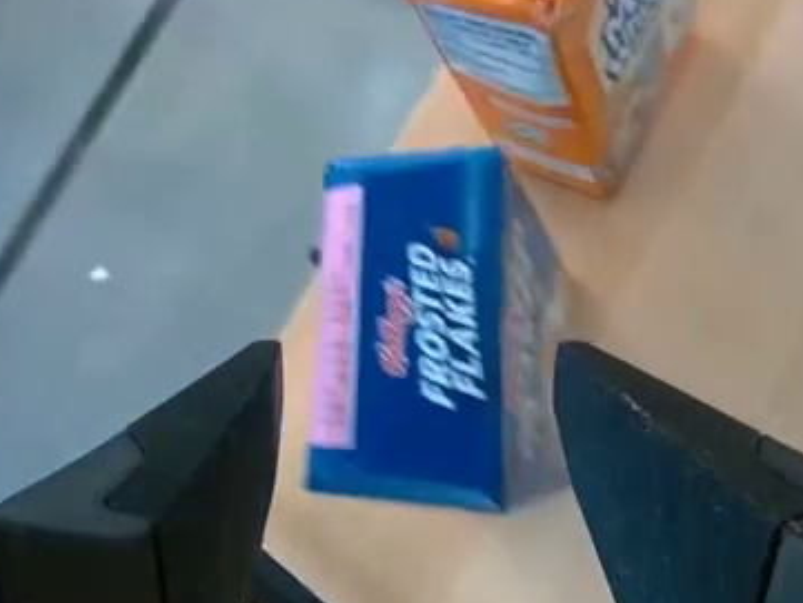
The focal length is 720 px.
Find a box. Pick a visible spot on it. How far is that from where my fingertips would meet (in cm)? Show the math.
Where the fingertips would meet: pixel (429, 377), depth ≈ 11.0 cm
Box: pixel (443, 290), depth ≈ 14.1 cm
Forward = object depth - fingertip depth = 14.1 - 11.0 = 3.1 cm
Right of the fingertips ≈ 0.6 cm
Down from the fingertips ≈ -1.1 cm
Total distance = sqrt(forward^2 + right^2 + down^2) = sqrt(3.1^2 + 0.6^2 + (-1.1)^2) = 3.3 cm
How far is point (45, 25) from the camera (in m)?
1.99
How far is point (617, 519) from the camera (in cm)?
8.6
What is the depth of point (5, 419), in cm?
167.3
